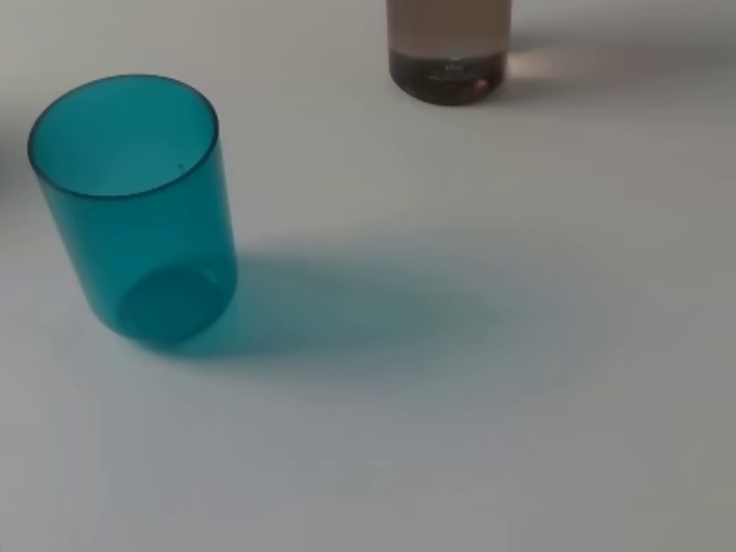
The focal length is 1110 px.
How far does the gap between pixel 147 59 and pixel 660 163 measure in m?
0.27

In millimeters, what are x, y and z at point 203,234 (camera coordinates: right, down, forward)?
(-63, -16, 430)

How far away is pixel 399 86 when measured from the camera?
0.58 m

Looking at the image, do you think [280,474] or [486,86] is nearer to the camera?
[280,474]

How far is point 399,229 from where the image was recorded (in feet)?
1.68

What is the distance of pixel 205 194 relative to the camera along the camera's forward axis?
418mm

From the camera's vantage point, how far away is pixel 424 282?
1.611 feet

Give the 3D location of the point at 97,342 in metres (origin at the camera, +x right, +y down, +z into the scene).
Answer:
(-0.113, 0.028, 0.469)

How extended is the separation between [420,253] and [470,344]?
0.06 metres

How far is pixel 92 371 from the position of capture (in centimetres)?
45.9

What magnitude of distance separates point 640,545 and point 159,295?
0.20 m

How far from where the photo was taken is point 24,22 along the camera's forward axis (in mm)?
618

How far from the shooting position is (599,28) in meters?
0.61

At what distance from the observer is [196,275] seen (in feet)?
1.45

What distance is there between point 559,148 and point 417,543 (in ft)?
0.74
